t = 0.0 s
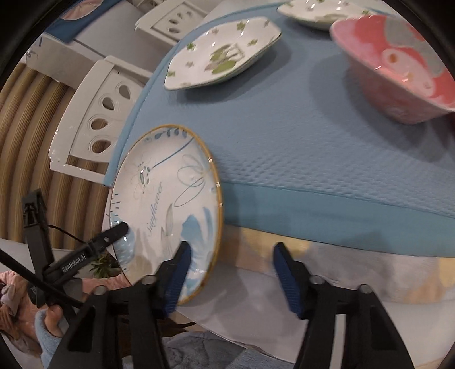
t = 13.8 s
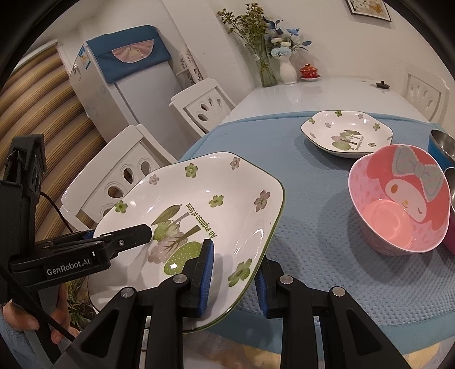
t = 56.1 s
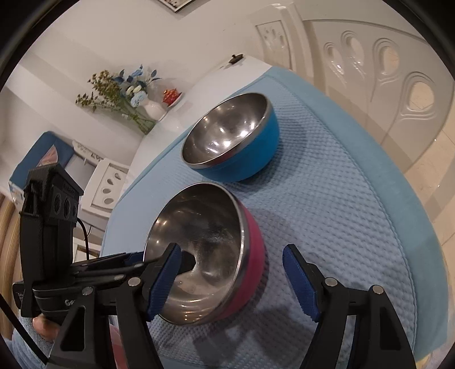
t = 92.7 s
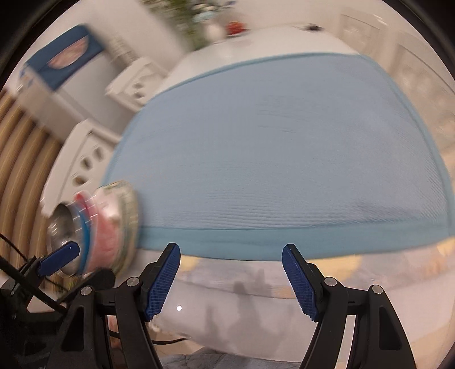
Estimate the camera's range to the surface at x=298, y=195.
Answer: 0.188 metres.
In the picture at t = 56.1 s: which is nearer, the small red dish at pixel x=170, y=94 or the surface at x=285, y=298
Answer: The surface at x=285, y=298.
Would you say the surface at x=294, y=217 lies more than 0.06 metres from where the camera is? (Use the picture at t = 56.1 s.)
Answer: Yes.
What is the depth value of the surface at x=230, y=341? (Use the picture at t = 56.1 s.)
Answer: 0.122 metres.
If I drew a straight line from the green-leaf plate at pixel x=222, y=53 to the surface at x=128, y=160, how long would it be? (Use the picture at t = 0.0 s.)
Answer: 0.219 metres.
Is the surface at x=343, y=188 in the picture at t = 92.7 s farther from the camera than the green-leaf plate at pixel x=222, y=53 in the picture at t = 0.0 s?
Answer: No.
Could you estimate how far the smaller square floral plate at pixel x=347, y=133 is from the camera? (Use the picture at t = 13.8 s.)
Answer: 0.279 metres.
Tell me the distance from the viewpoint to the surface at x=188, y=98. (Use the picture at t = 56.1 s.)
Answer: 0.681 metres.
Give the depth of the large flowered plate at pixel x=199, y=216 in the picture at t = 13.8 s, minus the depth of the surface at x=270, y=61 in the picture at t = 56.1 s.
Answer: -0.391 metres.
